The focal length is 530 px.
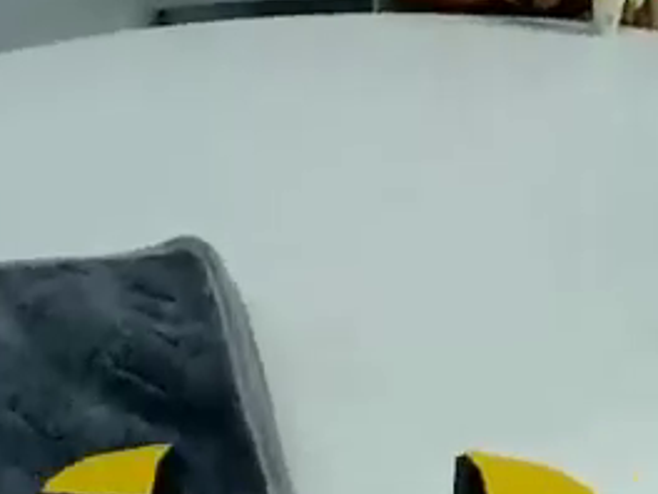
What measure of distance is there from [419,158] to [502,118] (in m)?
0.127

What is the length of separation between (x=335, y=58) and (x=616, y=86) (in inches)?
14.06

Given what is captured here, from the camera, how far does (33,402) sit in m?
0.170

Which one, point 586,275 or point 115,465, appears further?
point 586,275

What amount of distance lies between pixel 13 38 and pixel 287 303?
2746 millimetres

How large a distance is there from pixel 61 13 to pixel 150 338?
268.2cm

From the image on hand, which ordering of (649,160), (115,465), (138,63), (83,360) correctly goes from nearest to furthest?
(115,465)
(83,360)
(649,160)
(138,63)

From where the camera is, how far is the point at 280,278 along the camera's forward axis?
0.257 metres

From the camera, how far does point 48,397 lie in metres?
0.173

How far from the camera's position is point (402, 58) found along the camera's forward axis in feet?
2.080

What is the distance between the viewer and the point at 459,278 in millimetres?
255

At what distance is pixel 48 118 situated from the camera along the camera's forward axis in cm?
47.4

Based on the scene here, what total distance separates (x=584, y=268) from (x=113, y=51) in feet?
2.476

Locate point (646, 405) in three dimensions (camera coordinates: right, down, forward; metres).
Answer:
(0.131, 0.068, 0.183)

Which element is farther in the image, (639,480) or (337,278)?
(337,278)

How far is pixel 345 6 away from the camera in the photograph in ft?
7.641

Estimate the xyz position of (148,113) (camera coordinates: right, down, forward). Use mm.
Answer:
(-173, -125, 470)

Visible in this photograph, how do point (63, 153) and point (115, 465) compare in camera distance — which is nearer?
point (115, 465)

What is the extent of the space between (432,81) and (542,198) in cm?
26.6

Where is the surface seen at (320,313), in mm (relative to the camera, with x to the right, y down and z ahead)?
(-4, 30, 236)

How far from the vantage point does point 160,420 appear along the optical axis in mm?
172

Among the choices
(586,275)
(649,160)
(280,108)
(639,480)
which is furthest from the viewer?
(280,108)

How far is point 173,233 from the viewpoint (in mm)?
291
